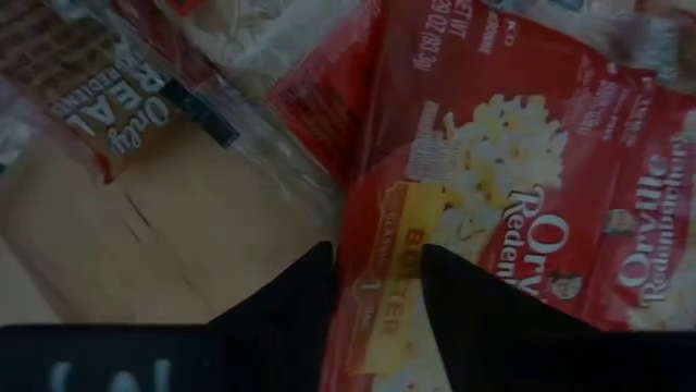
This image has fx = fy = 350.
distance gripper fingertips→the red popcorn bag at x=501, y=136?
About 2.0 in.
